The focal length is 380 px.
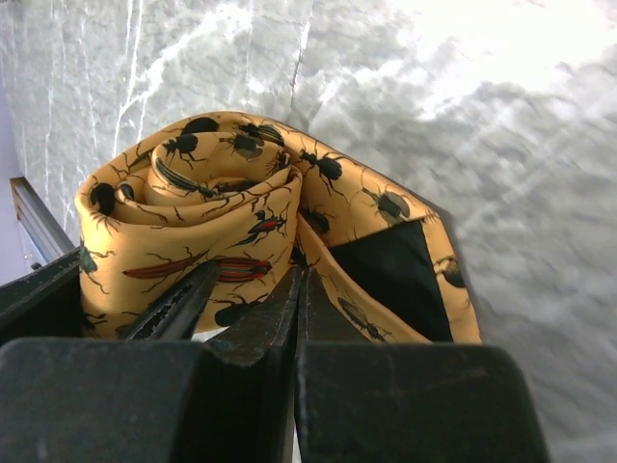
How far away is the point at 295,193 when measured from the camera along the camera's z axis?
5.44 inches

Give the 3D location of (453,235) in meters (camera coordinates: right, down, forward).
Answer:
(0.046, 0.002, 0.126)

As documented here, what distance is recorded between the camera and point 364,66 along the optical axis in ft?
0.435

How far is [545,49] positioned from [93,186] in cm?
12.6

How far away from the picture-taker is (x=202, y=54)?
0.192 meters

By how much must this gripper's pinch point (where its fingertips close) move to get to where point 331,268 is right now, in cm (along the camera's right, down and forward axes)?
(1.1, -0.3, 0.1)

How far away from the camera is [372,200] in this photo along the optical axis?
0.449ft

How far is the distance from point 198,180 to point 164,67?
126 mm

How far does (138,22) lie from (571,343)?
0.878ft

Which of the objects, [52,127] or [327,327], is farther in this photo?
[52,127]

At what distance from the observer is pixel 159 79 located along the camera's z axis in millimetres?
226

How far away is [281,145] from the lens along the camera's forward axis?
0.499 feet

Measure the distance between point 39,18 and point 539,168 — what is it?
0.424 m

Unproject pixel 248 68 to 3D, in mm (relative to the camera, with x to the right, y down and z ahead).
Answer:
(-31, -73, 173)

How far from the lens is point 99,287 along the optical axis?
0.101 m

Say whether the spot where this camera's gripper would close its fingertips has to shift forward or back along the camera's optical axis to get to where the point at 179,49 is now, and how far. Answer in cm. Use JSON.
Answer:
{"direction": "forward", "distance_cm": 5.5}

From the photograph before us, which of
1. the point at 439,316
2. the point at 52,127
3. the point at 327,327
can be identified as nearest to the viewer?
the point at 327,327

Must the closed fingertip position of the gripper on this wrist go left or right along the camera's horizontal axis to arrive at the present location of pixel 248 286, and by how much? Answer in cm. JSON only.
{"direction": "left", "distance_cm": 2.0}

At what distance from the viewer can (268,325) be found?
0.087 meters

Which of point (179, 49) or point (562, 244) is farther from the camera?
point (179, 49)

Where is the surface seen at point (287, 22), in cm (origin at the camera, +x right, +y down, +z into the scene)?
(-1.1, -8.3, 15.1)

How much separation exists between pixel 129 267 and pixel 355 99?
3.72 inches

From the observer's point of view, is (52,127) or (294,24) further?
(52,127)

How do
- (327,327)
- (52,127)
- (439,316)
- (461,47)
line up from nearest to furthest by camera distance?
1. (327,327)
2. (461,47)
3. (439,316)
4. (52,127)

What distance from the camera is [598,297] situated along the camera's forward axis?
0.103 meters

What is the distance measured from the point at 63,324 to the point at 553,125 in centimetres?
14.7

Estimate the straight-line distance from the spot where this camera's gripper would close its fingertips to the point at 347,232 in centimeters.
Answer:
2.5
